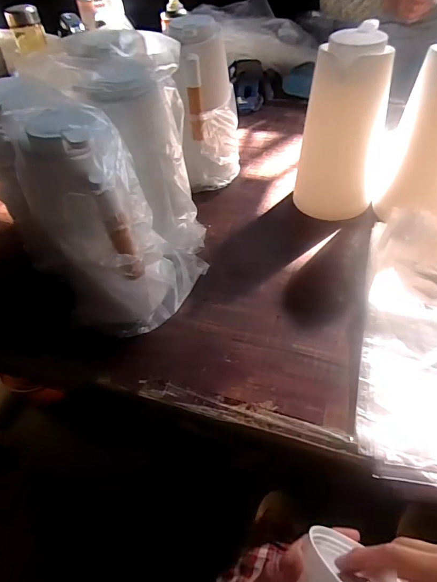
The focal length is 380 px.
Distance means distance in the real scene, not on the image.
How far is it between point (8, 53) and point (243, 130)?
0.766 metres

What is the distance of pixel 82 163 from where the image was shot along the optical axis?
384mm

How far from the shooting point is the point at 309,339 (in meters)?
0.490

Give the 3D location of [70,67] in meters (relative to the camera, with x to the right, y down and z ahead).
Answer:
(-0.166, -0.250, 0.440)

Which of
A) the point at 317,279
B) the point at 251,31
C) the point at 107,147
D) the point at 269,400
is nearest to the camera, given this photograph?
the point at 107,147

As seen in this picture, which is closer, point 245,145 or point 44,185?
point 44,185

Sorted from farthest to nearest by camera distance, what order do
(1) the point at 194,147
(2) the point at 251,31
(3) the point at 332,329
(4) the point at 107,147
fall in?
(2) the point at 251,31 → (1) the point at 194,147 → (3) the point at 332,329 → (4) the point at 107,147

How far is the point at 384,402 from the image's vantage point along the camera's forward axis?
0.415m

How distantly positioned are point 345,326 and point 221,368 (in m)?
0.170

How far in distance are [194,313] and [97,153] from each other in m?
0.247

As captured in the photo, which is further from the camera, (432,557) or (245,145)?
(245,145)

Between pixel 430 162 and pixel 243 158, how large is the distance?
1.190ft

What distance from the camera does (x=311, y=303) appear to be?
0.532 m

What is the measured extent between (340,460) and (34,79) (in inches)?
21.11

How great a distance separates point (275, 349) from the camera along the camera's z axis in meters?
0.481

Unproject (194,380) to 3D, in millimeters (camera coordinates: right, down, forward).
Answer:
(-29, 108, 459)

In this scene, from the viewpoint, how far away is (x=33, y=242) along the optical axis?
554 mm

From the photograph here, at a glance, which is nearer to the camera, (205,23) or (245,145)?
(205,23)

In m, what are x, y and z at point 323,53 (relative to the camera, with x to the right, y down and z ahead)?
(0.141, -0.317, 0.528)

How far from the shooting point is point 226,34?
43.31 inches

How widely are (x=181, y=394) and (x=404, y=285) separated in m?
0.324

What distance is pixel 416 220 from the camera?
58.1 centimetres

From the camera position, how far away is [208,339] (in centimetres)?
49.8
